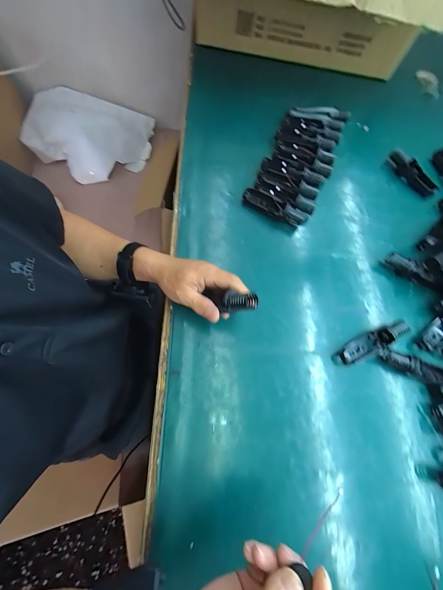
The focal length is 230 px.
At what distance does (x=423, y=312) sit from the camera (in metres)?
0.427

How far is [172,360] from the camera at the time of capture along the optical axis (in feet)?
1.170

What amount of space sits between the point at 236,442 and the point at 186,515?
0.350 feet

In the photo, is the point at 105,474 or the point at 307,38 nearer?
the point at 307,38

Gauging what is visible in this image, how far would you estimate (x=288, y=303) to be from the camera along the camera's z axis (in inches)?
15.94

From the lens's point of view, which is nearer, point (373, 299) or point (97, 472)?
point (373, 299)

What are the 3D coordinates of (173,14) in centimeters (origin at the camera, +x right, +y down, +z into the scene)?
(-19.5, -111.7, 93.1)

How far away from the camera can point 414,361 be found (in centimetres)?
36.3

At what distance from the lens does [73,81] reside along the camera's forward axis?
1.184 meters

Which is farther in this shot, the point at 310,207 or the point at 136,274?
the point at 310,207

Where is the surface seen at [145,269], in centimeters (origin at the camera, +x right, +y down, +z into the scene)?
(-11.4, -3.7, 34.1)

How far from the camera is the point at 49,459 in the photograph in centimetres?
28.7

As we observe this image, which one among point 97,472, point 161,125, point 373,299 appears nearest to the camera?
point 373,299

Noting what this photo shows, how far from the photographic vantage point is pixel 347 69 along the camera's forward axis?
0.620 metres

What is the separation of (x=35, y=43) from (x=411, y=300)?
5.672ft

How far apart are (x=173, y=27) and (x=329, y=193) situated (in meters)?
1.132

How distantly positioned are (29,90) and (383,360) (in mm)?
1906

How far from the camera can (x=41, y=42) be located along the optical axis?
1004 mm

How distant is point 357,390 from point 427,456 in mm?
134

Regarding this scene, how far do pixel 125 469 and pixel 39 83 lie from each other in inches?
72.86

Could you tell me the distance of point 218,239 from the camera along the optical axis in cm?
42.6

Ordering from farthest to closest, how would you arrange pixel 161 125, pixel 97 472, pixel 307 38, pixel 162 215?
pixel 161 125, pixel 162 215, pixel 97 472, pixel 307 38

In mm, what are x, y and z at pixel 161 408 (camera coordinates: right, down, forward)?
(-89, 168, 336)
